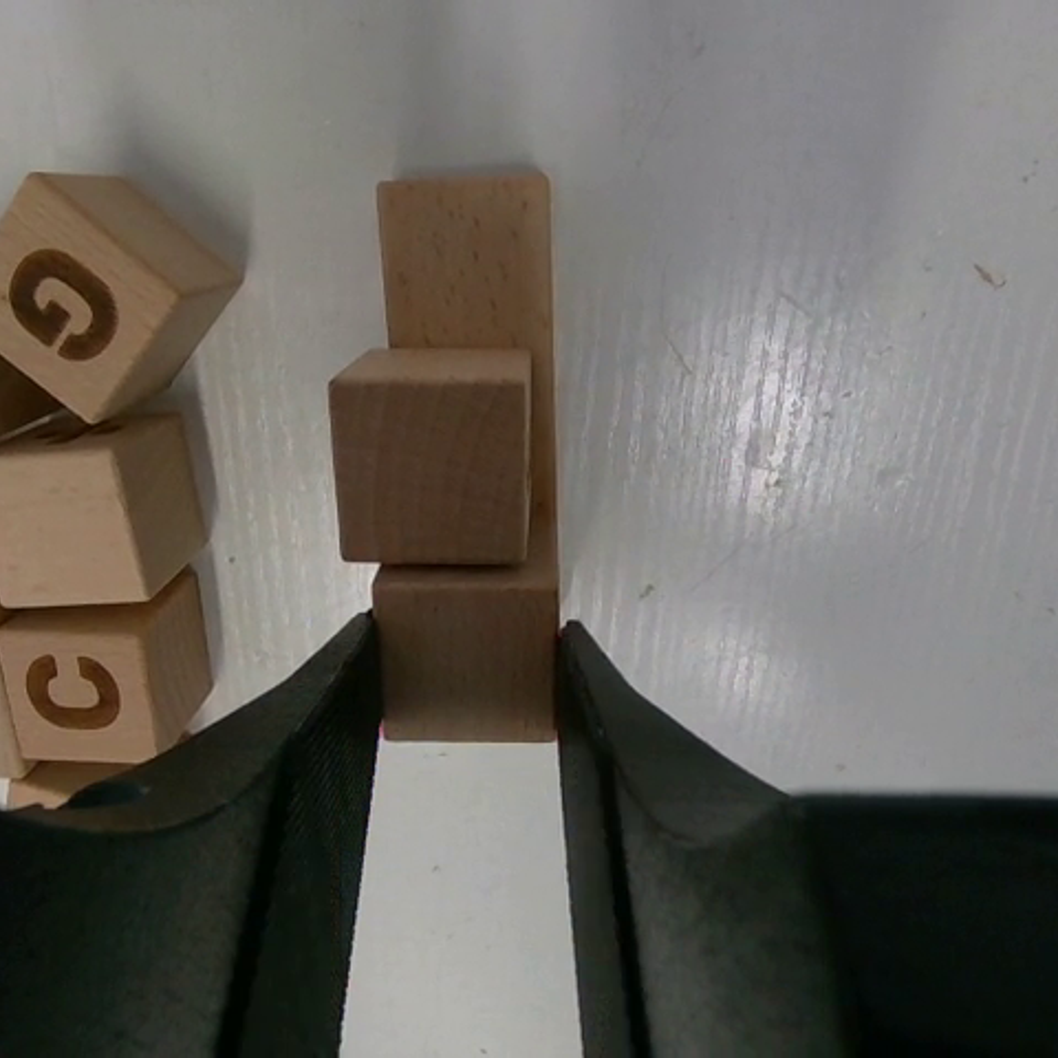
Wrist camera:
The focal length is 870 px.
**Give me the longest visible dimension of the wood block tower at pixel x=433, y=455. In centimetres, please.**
Roughly 10 centimetres.

